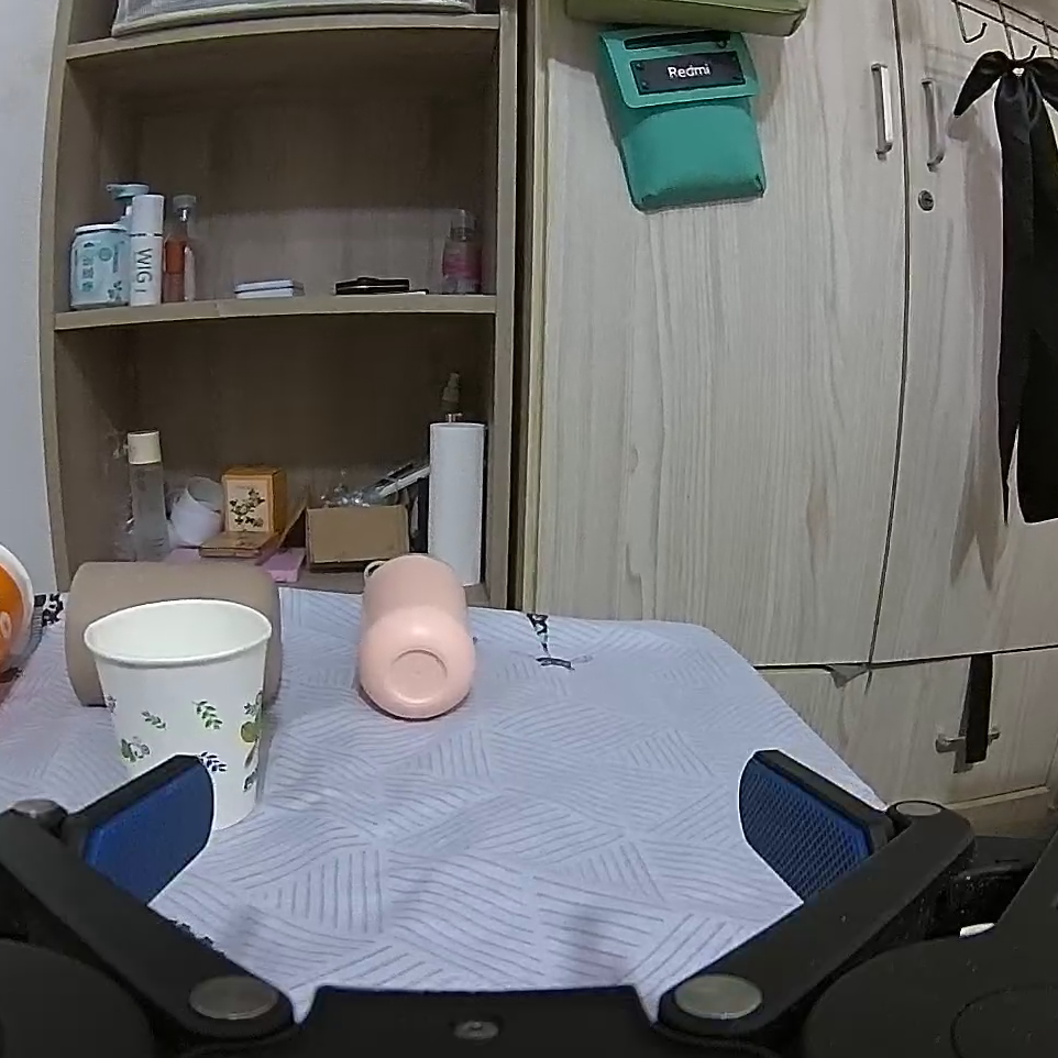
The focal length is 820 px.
Which of the wardrobe @ 760,393 or the pink cup @ 418,657 could the wrist camera touch with a shorter straight move?
the pink cup
On the horizontal interval spanning the centers of the wardrobe @ 760,393 and the pink cup @ 418,657, which end, right or left, is the pink cup @ 418,657 at?
left
If a grayscale depth render shows close things white and distant things black, which would be blacker, the wardrobe @ 760,393 or the pink cup @ 418,657?
the wardrobe
Working leftmost-first in the camera view, which should be grasped before the other, the wardrobe @ 760,393 or the pink cup @ 418,657?
the pink cup
